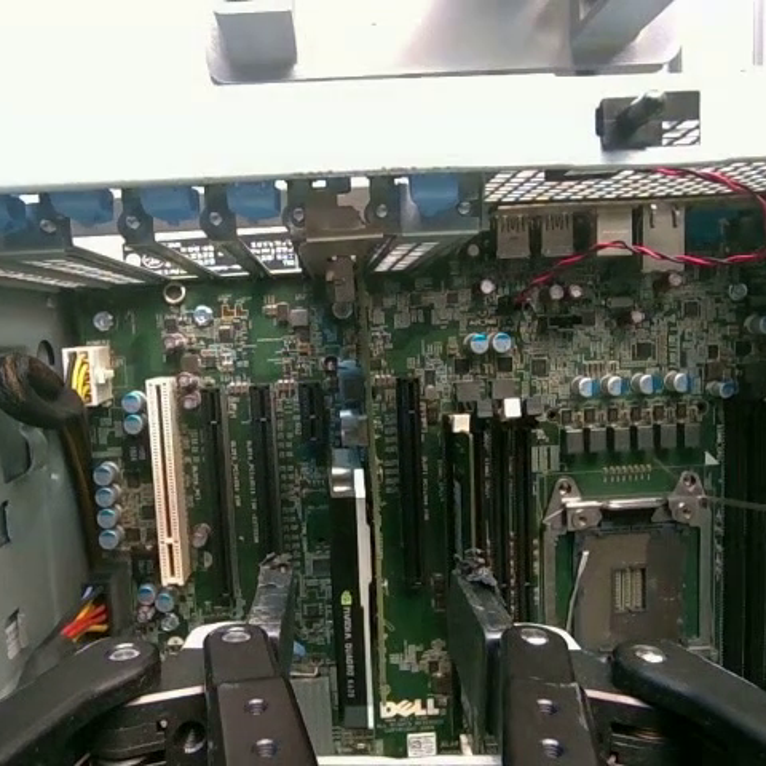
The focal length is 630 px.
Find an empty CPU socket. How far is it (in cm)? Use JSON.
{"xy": [624, 583], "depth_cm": 27.8}
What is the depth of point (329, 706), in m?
0.277
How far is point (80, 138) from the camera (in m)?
0.113
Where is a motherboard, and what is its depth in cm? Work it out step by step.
Location: (521, 399)
Edges: (106, 553), (722, 432)
Apparent span = sqrt((722 - 106)^2 + (553 - 432)^2) = 628 px
True span: about 27.4 cm
Depth = focal length * true span / apparent span = 630 * 27.4 / 628 = 27.5 cm
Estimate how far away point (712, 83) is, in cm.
11.5
